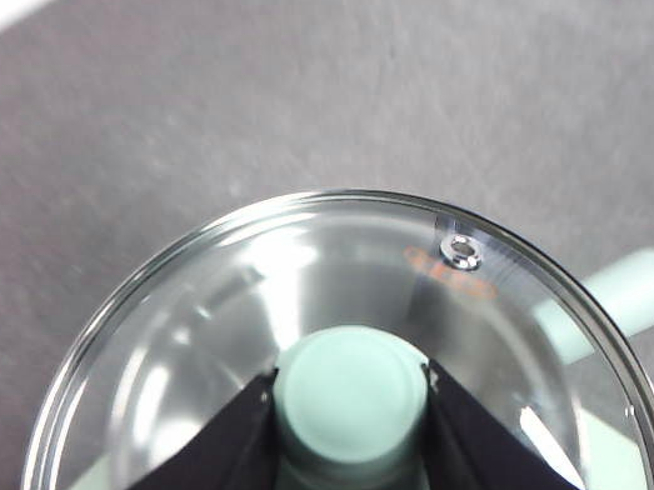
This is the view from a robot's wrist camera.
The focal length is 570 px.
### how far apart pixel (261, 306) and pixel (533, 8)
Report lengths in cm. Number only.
46.9

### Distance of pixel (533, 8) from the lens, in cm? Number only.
51.4

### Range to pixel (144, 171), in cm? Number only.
42.4

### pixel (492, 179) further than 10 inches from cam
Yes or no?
yes

